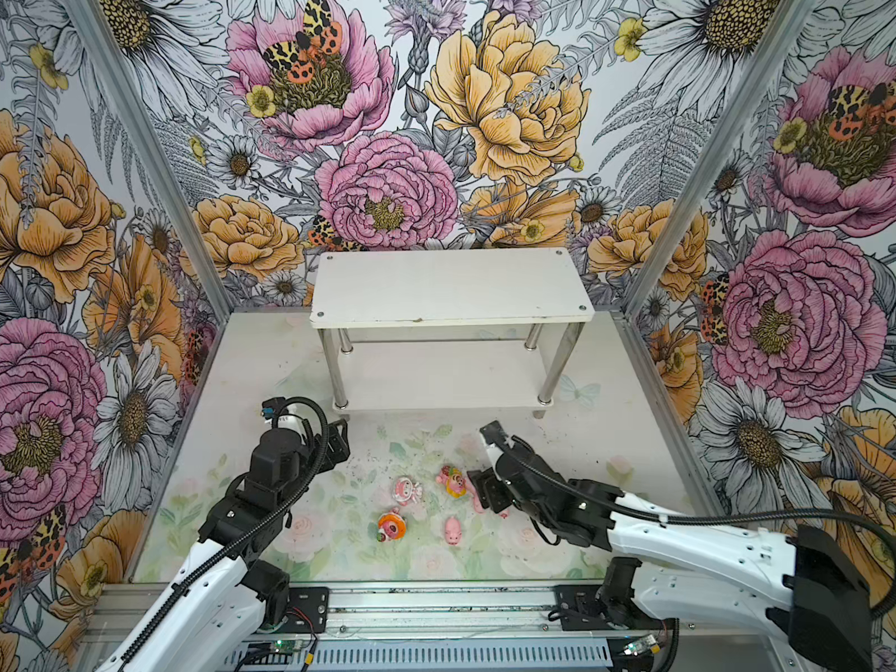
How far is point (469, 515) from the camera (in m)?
0.864
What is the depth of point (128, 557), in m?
0.841
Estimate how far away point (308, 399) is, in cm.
63.5
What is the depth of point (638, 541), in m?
0.528
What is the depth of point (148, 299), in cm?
90.1
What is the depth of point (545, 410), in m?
0.996
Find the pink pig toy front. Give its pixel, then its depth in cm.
(453, 530), 82.3 cm
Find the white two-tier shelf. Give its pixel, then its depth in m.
(479, 329), 1.170 m
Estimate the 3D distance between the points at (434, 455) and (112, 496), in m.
0.629
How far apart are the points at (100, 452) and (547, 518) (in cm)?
77.2
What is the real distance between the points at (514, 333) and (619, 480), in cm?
45.1
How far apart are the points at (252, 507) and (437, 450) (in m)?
0.468
